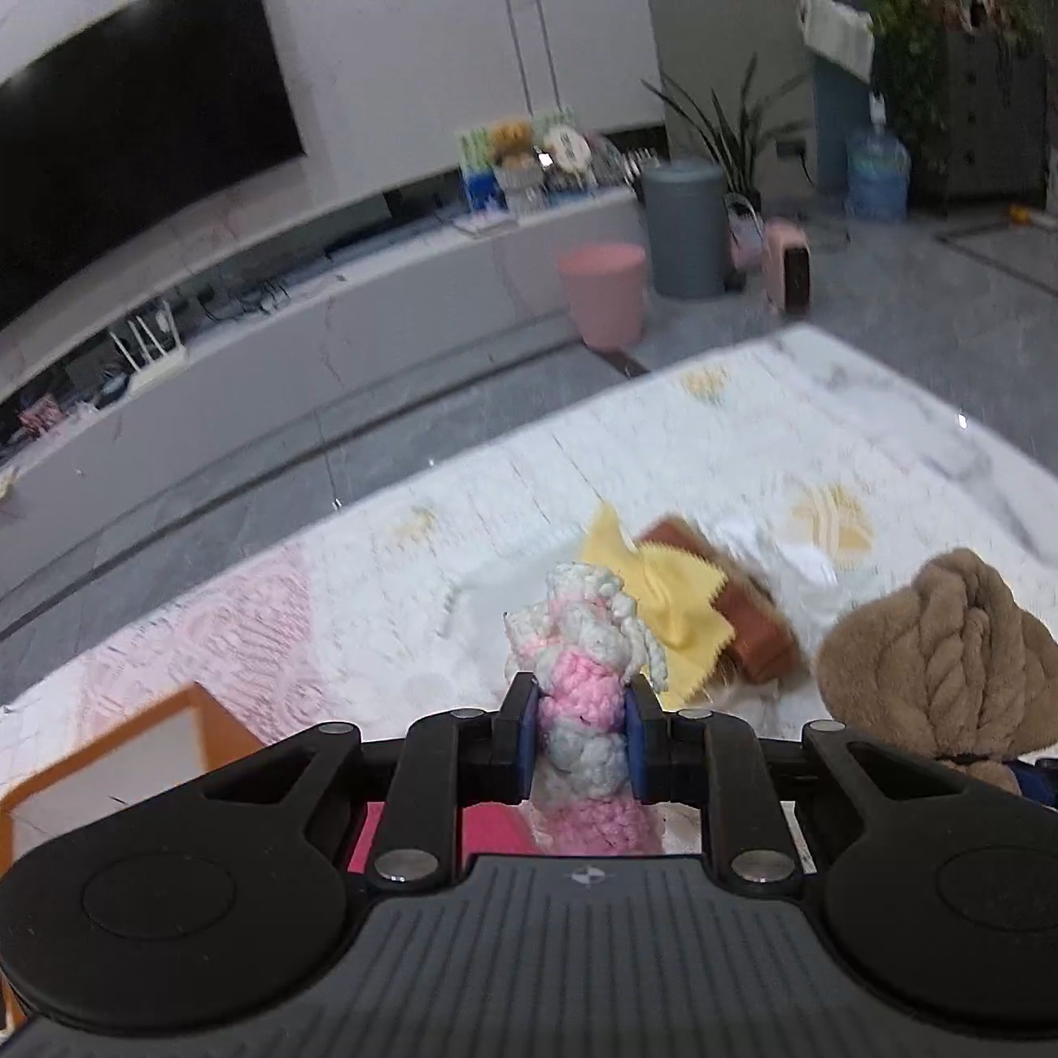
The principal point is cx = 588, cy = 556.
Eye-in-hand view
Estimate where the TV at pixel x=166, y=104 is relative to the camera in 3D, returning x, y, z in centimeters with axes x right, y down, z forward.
(-102.1, -107.0, 90.8)
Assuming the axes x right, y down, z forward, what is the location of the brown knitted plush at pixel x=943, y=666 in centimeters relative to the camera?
(12.5, 4.3, 18.5)
